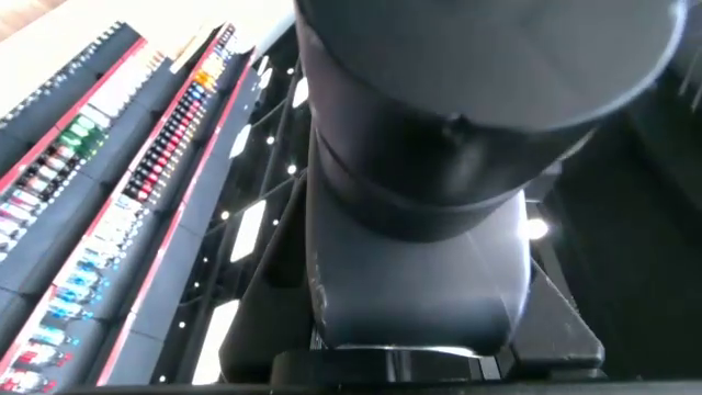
At what distance from the camera does the spot at pixel <240, 350> appear? Roughly is fine.
Close to 74 mm.

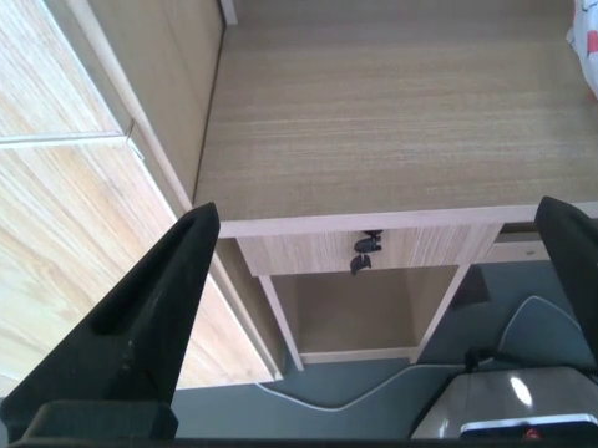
At what distance from the camera does the spot at pixel <424, 207> appear? Roughly is fine.
Close to 381 mm.

